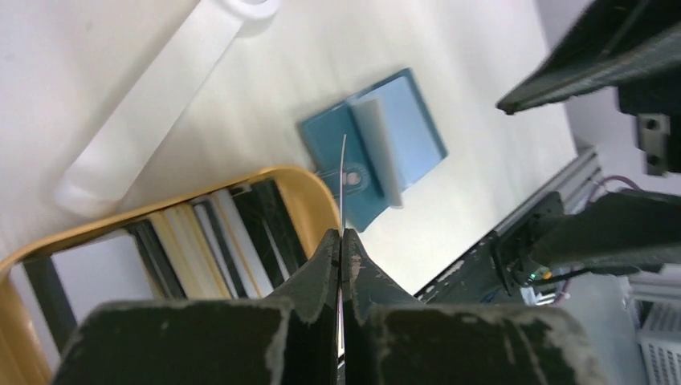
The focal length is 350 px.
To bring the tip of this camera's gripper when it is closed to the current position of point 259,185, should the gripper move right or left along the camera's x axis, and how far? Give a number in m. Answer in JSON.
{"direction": "left", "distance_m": 0.055}

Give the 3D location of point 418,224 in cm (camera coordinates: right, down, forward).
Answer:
(7.4, 3.1, 35.4)

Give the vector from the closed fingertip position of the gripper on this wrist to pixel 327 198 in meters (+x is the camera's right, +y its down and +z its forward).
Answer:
(-0.011, -0.015, 0.099)

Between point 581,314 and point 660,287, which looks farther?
point 660,287

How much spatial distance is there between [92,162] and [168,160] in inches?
1.78

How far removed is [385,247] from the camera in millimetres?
325

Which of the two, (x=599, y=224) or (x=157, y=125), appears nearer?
(x=599, y=224)

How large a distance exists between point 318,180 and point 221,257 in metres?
0.081

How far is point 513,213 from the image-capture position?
1.511ft

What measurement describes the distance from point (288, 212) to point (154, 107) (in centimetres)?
10.5

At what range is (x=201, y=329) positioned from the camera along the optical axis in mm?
32

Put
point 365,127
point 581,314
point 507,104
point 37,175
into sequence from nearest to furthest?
point 507,104 → point 37,175 → point 365,127 → point 581,314

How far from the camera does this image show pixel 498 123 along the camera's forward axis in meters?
0.461

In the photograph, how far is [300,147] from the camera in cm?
28.3

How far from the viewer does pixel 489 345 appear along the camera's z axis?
0.031m

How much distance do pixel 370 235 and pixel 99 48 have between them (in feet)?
0.783

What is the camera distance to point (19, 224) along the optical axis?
0.180m

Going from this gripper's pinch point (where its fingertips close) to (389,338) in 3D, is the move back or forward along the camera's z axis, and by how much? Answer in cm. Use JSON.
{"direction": "back", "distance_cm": 11.7}

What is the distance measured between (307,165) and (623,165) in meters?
0.651

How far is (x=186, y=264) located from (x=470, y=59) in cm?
40.7

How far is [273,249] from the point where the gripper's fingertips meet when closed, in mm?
91

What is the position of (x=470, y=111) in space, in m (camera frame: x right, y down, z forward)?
(0.154, -0.101, 0.427)

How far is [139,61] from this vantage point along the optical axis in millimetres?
220

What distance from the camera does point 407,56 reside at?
0.369 m

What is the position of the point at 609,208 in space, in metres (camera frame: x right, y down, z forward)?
(0.132, 0.007, 0.172)

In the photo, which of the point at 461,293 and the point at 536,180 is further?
the point at 536,180

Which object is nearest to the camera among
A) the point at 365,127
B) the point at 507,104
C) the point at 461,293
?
the point at 507,104
